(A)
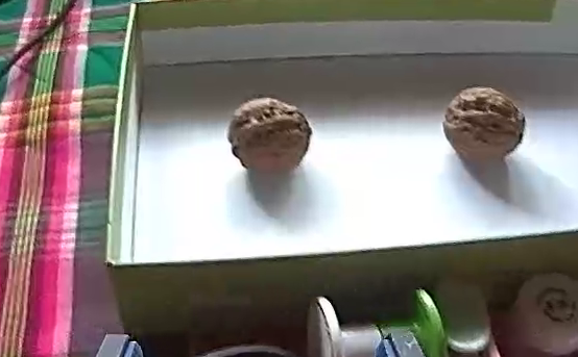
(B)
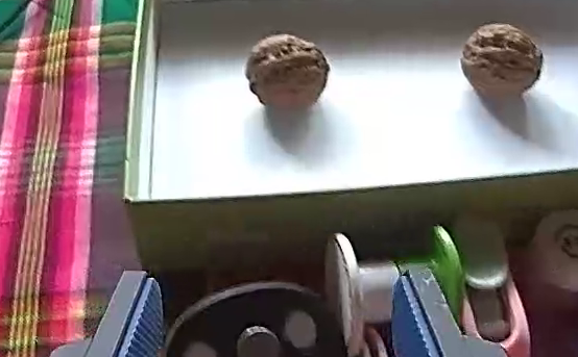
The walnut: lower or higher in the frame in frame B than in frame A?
Higher.
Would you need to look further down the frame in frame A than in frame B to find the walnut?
Yes.
